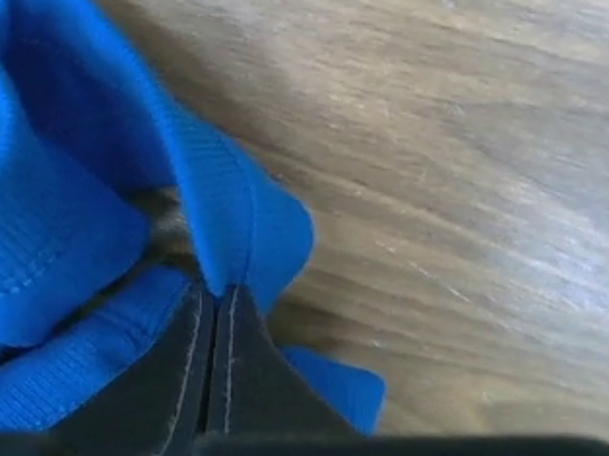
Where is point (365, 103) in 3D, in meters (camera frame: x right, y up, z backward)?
(0.013, 0.028, -0.171)

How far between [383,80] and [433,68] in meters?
0.01

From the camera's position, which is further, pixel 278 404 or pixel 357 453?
pixel 278 404

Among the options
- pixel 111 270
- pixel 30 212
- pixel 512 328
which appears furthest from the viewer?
pixel 512 328

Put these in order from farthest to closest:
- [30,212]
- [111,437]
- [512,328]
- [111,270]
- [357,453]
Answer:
1. [512,328]
2. [111,270]
3. [30,212]
4. [111,437]
5. [357,453]

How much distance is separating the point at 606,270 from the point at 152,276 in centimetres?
10.4

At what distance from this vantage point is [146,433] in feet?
0.26

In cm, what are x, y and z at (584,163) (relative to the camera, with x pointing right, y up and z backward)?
(6.1, 1.4, -17.0)

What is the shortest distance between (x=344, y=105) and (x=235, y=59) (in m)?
0.03

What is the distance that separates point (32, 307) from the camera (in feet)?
0.49

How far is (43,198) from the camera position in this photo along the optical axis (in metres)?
0.14

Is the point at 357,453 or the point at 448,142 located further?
the point at 448,142

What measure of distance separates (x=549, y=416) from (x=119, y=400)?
0.14 m

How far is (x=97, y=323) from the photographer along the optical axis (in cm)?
16.2

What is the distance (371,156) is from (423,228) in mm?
21

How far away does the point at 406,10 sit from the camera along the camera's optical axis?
0.533 ft

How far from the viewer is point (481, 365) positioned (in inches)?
7.48

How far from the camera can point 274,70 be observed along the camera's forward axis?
0.559 feet

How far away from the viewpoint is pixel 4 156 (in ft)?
0.45

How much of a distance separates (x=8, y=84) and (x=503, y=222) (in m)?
0.11

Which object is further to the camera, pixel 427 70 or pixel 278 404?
pixel 427 70

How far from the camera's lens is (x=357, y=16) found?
0.539ft

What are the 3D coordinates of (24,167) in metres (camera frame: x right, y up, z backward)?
(-0.053, 0.011, -0.140)
